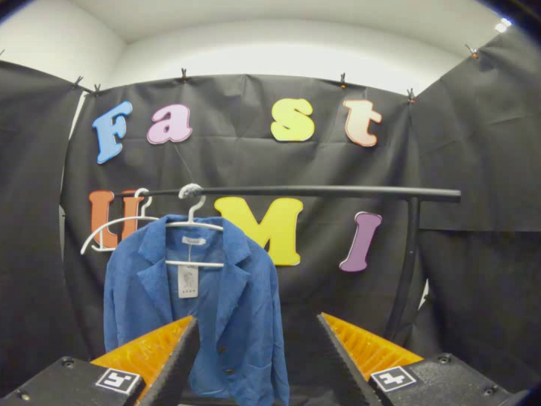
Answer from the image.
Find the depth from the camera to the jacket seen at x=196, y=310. It's roughly 51.1 cm from the lens.
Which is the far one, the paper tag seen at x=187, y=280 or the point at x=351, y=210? The point at x=351, y=210 is further away.
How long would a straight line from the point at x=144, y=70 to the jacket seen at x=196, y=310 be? The distance is about 149.9 cm.
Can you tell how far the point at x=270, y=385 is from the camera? I'd estimate 42.2 cm.
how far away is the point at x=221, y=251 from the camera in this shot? About 52.8 cm.
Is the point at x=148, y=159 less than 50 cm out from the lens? no
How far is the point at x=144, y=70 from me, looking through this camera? That's 111.1 cm.
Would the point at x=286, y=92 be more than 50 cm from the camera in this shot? yes
